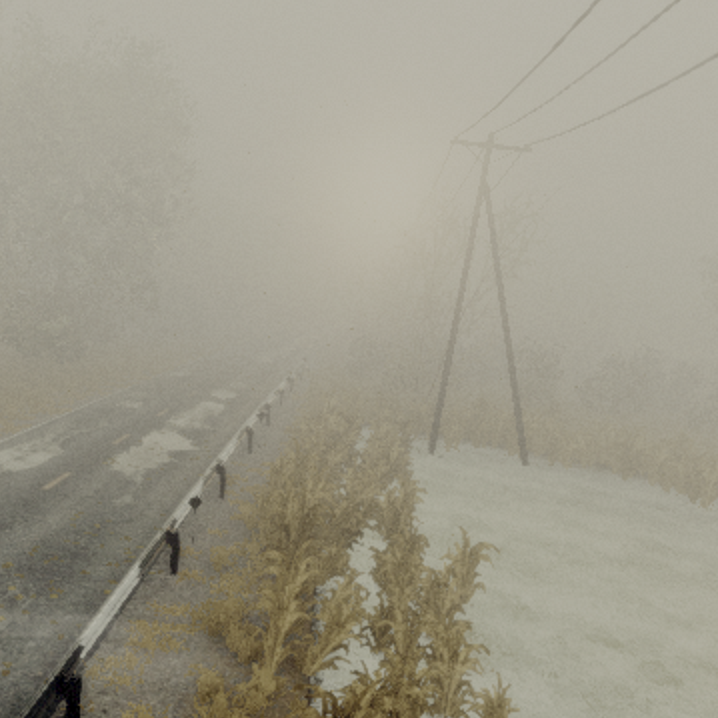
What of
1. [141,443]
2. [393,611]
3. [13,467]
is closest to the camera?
[393,611]

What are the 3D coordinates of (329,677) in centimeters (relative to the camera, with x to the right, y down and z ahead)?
(-55, 542, 1059)

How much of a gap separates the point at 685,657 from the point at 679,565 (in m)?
5.32

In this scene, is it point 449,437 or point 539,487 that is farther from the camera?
point 449,437

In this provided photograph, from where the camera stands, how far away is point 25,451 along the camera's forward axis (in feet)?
62.0

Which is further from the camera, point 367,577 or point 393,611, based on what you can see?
point 367,577

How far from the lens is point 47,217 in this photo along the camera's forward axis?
3146 centimetres

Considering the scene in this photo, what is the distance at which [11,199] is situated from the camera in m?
33.4

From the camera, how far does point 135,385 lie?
33.1 metres

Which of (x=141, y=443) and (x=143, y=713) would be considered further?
(x=141, y=443)

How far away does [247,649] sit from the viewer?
10001mm

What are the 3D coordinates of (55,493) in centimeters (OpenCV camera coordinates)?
(-790, 348, 1550)

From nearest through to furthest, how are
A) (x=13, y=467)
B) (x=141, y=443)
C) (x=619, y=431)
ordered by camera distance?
(x=13, y=467)
(x=141, y=443)
(x=619, y=431)

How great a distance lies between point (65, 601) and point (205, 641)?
8.72ft

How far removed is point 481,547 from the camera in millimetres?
13527

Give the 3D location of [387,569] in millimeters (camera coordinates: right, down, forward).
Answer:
(502, 4285, 12917)

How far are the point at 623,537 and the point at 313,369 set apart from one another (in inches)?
1246

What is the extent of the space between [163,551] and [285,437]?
12.5 meters

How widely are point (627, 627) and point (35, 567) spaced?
41.1 ft

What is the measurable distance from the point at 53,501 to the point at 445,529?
11.0 metres
